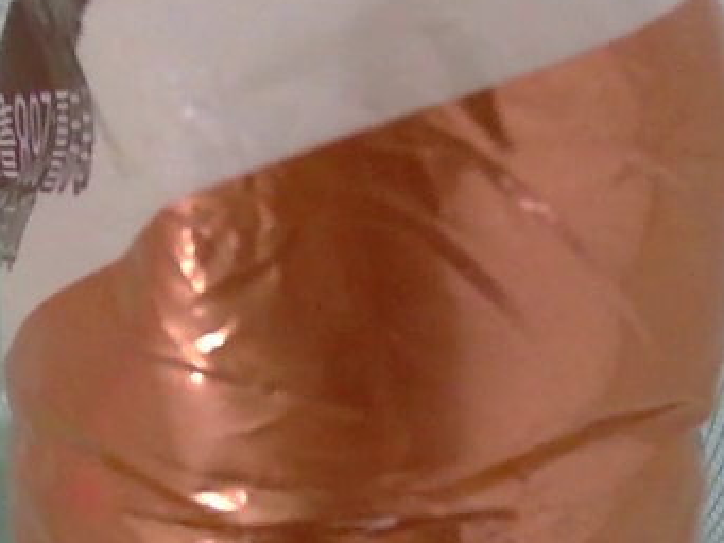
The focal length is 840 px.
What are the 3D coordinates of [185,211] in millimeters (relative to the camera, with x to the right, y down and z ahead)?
(-13, -4, 62)

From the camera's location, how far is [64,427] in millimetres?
65

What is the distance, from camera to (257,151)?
0.063 m

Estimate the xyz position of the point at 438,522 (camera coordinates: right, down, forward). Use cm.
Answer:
(0.6, 1.9, 6.1)

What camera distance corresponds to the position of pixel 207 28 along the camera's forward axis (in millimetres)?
65

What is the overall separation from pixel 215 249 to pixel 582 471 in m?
0.034

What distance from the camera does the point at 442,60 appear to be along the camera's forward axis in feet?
0.213

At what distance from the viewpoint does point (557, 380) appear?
0.066 m

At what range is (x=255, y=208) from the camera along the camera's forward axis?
6.2cm

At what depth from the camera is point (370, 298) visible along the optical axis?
0.062m

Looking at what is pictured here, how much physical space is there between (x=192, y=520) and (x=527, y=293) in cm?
3.1

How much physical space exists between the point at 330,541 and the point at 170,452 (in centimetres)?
1.4

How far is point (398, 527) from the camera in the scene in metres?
0.060

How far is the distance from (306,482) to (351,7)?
3.6 centimetres
